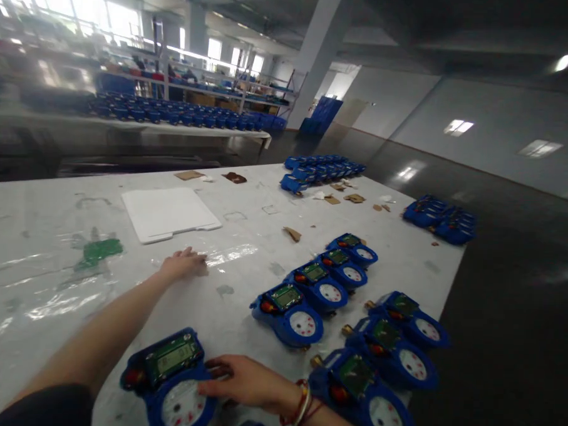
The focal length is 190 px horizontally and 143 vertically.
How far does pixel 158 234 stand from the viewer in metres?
0.56

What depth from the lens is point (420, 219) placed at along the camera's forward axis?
1.18 meters

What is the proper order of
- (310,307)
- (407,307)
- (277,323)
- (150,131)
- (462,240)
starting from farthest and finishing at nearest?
(150,131) > (462,240) > (407,307) > (310,307) > (277,323)

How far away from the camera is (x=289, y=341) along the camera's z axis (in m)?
0.39

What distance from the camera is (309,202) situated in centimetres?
106.4

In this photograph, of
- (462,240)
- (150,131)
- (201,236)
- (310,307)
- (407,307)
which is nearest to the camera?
(310,307)

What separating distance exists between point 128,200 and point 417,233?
140.4 centimetres

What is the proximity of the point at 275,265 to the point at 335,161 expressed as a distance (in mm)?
1294

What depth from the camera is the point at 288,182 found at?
1.05 metres

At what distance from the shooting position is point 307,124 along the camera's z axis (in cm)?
786.8

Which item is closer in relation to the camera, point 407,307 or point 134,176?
point 407,307

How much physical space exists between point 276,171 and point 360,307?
1.06 metres

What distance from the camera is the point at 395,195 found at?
157.9 cm

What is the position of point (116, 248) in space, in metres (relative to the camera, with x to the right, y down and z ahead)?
(-0.464, 0.133, 0.479)

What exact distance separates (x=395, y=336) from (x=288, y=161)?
4.096 feet

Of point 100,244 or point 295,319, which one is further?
point 100,244

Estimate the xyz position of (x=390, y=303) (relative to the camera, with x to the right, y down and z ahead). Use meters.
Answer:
(0.258, 0.296, 0.520)

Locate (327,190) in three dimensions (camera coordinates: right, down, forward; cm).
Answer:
(26.2, -18.0, 123.3)

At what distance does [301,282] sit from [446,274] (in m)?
0.78

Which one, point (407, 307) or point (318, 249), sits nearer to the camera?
point (407, 307)

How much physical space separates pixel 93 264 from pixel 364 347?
652mm

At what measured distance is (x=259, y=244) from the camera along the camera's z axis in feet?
2.16

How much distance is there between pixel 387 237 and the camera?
1.00m
